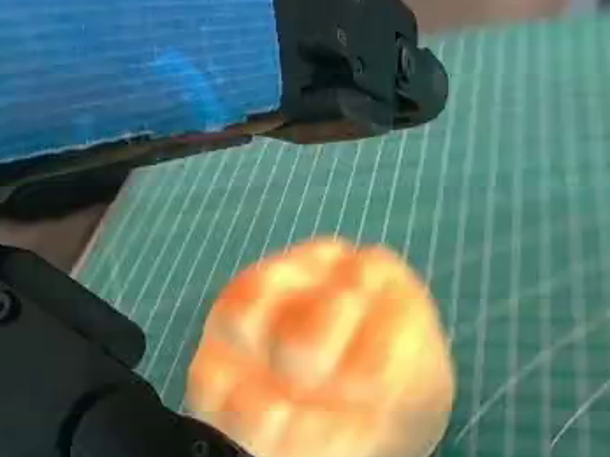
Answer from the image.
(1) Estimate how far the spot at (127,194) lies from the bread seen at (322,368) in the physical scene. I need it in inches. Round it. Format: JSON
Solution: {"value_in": 8}
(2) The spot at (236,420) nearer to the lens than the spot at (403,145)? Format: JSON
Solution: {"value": true}
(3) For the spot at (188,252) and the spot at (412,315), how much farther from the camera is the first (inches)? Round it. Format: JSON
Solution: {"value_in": 4}
